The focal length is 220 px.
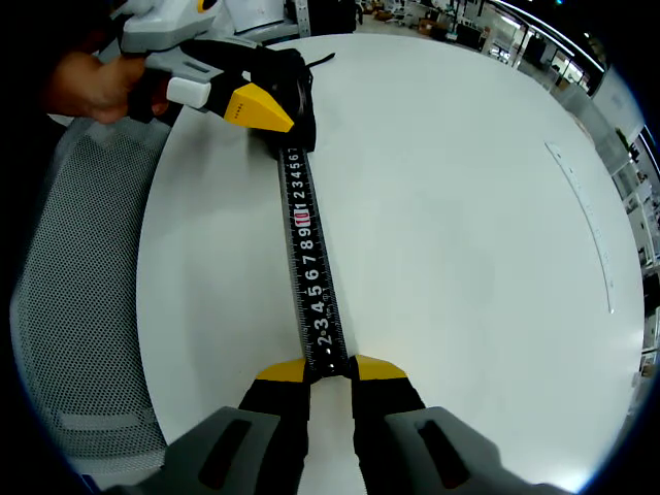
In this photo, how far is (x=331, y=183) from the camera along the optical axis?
165 mm

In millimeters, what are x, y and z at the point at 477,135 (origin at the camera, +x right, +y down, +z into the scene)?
(169, -141, 185)

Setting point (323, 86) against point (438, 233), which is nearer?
point (438, 233)

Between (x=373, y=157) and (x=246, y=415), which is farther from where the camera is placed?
(x=373, y=157)

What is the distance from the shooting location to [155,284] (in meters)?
0.14

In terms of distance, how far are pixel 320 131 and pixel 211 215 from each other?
0.13 metres

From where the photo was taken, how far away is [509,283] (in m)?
0.13

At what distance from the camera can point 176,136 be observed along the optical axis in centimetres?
20.8

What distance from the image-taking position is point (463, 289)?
0.445 feet

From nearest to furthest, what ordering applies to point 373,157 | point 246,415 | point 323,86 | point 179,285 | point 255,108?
1. point 246,415
2. point 255,108
3. point 179,285
4. point 373,157
5. point 323,86

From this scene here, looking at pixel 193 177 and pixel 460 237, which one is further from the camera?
pixel 193 177

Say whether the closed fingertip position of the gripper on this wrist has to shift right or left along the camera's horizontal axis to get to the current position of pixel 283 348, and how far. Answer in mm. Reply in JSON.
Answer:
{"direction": "left", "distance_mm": 36}

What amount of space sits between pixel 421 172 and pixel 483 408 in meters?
0.20

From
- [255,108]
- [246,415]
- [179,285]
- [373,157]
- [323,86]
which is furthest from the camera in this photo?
[323,86]

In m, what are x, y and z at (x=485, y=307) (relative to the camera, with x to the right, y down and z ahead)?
(0.113, 0.039, 0.130)

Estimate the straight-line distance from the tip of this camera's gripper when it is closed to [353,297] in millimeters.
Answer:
38

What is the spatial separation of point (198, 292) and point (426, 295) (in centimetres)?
16.5

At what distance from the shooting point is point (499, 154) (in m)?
0.18

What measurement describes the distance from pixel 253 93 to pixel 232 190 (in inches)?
3.39

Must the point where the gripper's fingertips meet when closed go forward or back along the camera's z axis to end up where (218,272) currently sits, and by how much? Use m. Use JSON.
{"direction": "forward", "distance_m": 0.021}

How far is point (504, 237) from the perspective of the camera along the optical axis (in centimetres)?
14.6

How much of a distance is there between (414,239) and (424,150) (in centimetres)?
9.6

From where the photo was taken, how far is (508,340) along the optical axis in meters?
0.12

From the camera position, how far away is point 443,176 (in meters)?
0.17

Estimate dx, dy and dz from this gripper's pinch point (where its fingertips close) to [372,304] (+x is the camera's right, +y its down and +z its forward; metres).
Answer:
(0.021, -0.030, 0.011)

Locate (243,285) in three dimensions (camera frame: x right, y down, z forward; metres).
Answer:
(-0.062, 0.021, 0.143)

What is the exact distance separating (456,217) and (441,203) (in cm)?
1.6
